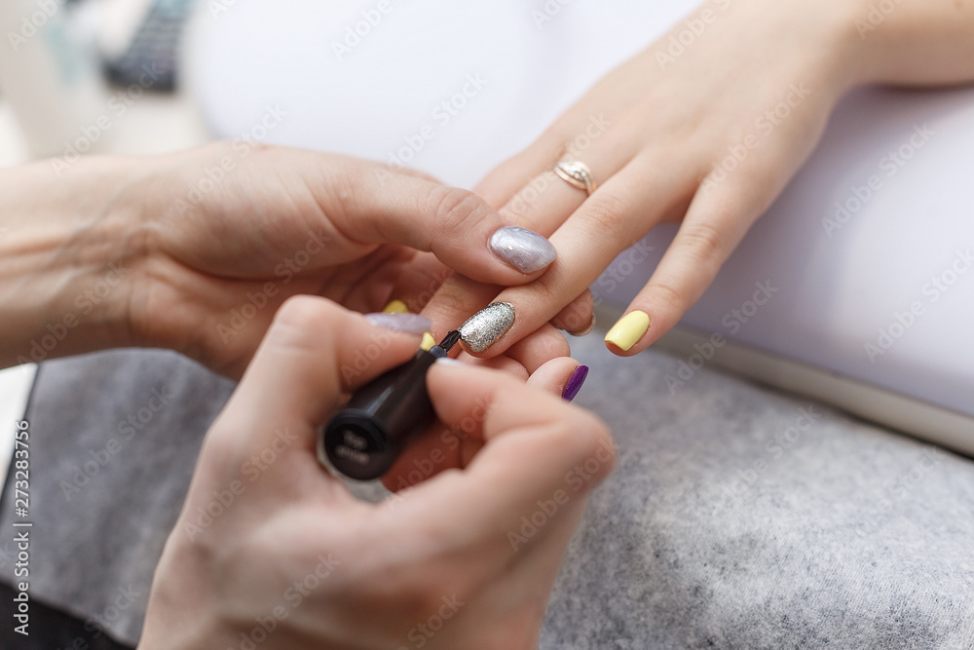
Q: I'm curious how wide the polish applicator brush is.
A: Around 17 mm.
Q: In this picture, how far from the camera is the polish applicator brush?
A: Around 205 mm.
